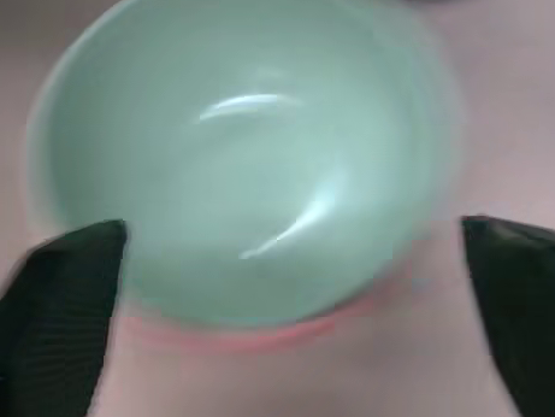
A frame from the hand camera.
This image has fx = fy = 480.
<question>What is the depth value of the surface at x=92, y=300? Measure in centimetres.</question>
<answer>7.8 centimetres</answer>
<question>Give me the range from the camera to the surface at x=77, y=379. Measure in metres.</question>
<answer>0.073 metres</answer>
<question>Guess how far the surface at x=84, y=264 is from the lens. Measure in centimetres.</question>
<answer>7.6 centimetres</answer>
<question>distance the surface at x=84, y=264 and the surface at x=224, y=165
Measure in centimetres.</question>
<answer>13.7 centimetres</answer>
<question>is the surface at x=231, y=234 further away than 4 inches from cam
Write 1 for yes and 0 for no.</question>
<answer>1</answer>
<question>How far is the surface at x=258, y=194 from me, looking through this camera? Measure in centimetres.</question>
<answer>21.0 centimetres</answer>
